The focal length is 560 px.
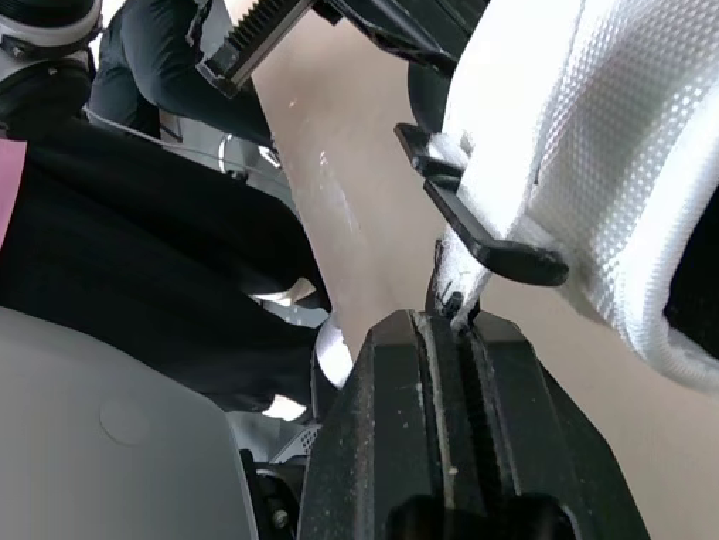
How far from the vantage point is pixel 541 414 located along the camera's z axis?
0.06 m

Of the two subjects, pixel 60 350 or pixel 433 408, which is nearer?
pixel 433 408

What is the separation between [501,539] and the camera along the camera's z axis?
0.06m

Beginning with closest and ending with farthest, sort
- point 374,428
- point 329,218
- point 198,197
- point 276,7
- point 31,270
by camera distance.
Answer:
point 374,428, point 276,7, point 329,218, point 31,270, point 198,197

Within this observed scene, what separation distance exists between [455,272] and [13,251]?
0.62m

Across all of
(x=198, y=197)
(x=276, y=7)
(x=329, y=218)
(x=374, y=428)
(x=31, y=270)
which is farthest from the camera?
(x=198, y=197)

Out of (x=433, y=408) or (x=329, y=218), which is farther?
(x=329, y=218)

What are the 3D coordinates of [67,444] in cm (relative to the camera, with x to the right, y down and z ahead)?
(-9.7, 5.8, 18.8)

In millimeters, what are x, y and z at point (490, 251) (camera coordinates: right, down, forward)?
(17, -2, 72)

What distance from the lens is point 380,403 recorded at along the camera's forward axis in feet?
0.21

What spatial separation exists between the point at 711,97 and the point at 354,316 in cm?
16.3

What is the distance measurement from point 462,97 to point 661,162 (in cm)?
4.6

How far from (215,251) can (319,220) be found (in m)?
0.64

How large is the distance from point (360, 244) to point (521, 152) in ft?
0.49

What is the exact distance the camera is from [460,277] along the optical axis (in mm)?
83

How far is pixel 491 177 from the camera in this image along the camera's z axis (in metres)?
0.08

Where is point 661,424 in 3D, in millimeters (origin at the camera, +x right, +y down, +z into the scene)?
(70, 36, 124)

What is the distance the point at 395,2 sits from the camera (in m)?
0.13

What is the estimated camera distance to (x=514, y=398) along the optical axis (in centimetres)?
6.5

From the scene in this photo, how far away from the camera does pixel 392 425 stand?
2.44 inches

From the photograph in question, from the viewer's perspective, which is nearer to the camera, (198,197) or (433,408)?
(433,408)

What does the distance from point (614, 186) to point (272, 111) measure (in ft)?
0.82

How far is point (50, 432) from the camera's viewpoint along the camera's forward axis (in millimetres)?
188
